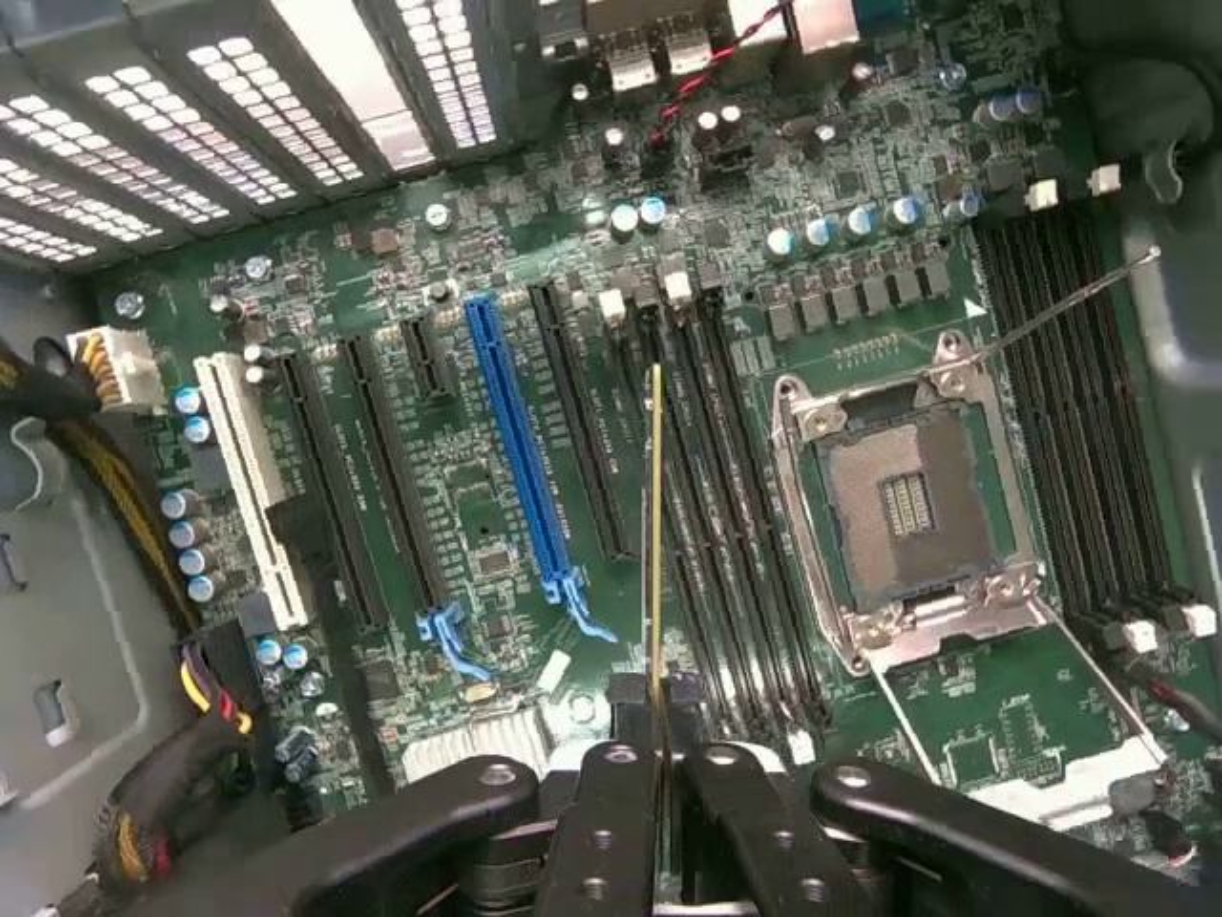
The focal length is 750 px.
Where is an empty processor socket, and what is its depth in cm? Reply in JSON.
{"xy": [905, 509], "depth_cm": 24.6}
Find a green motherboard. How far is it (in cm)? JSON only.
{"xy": [476, 574], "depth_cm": 24.4}
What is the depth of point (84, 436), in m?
0.209
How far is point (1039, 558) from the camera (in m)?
0.249
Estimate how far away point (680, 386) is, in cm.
24.0
